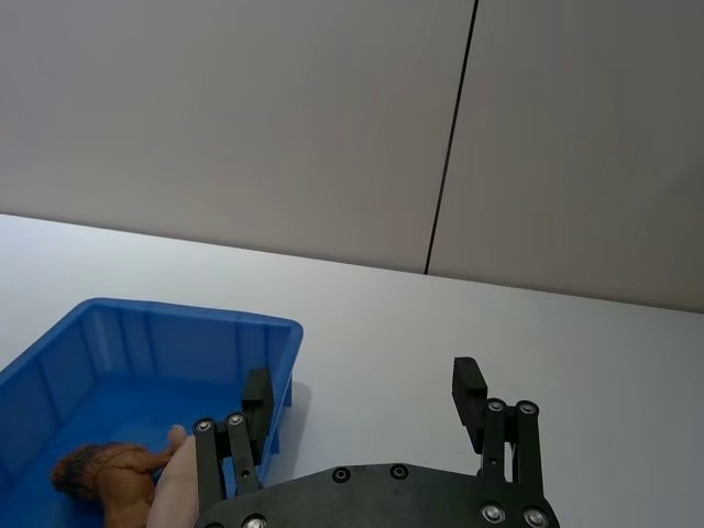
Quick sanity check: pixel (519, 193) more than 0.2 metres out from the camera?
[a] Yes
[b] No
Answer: a
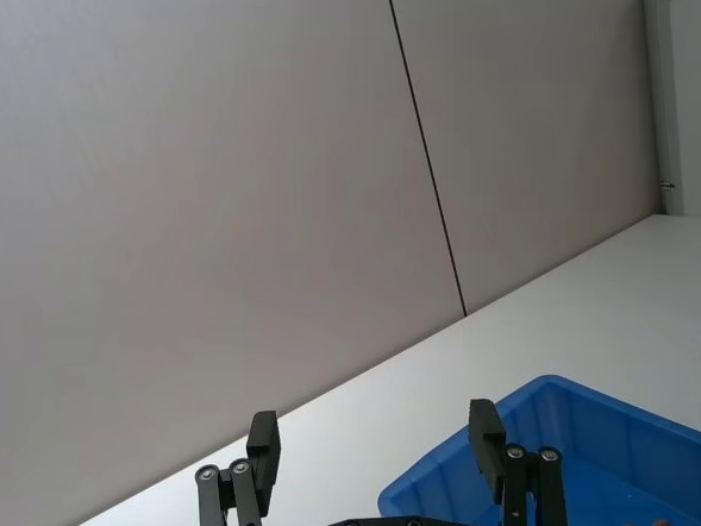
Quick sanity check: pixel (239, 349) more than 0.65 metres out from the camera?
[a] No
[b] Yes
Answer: a
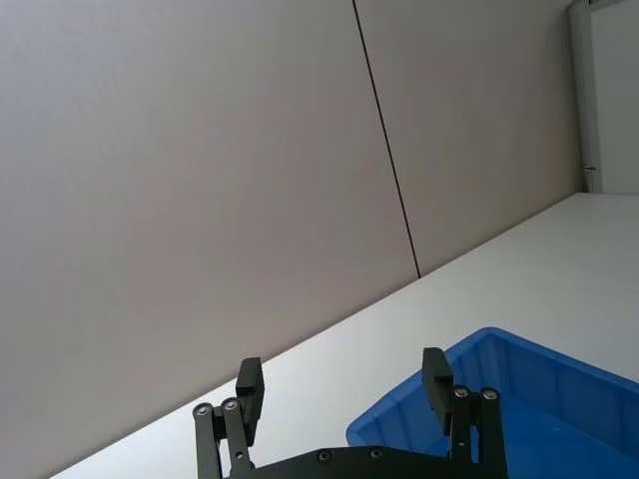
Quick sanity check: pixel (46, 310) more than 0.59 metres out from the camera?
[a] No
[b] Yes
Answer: a
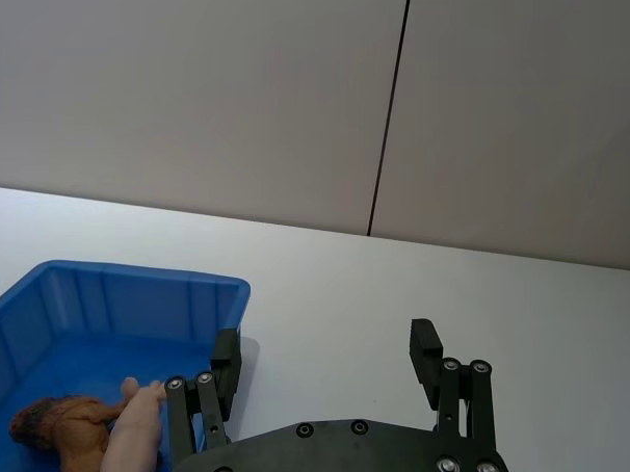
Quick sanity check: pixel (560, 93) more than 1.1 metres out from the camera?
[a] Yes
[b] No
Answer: b
